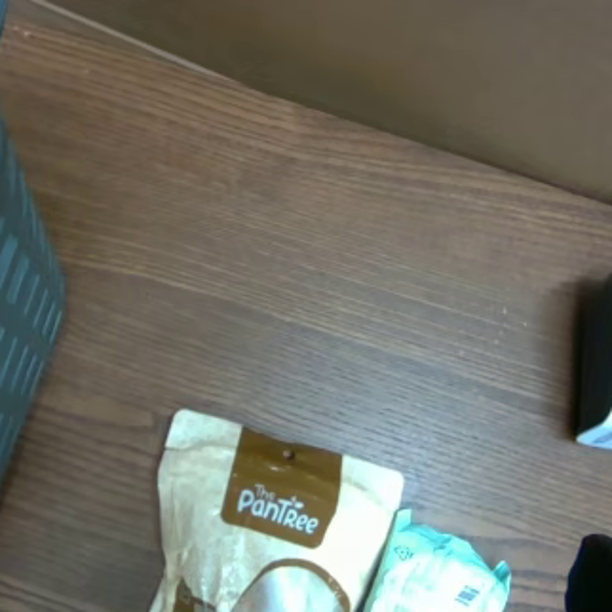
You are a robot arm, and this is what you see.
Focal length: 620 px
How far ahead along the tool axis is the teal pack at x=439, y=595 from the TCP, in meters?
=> 0.20 m
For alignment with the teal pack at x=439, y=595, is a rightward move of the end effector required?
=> yes
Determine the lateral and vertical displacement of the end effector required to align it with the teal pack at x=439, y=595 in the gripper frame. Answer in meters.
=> right 0.10 m; down 0.23 m
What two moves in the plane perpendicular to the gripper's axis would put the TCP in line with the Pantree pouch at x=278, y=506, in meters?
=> right 0.01 m; down 0.18 m
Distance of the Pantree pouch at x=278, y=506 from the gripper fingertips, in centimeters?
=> 28 cm
